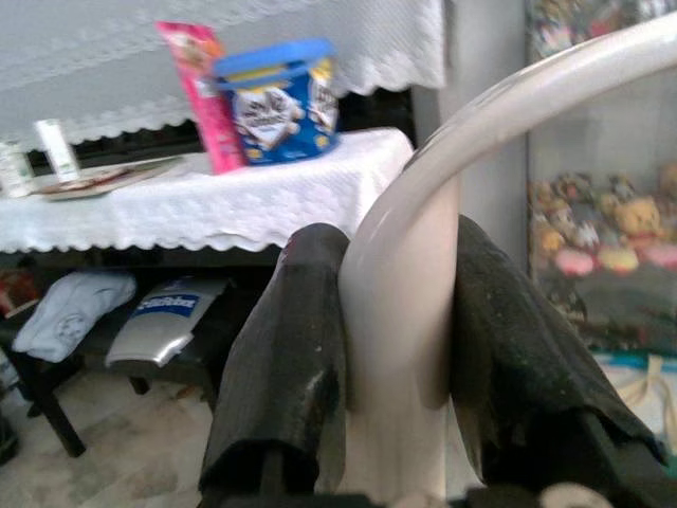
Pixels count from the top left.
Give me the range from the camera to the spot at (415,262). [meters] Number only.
0.062
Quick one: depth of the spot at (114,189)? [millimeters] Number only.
764
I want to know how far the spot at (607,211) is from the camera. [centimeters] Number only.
89.2
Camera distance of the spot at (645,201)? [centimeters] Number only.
85.3
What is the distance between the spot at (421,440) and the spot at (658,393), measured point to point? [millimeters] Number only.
892
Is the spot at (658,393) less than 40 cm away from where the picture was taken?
nope
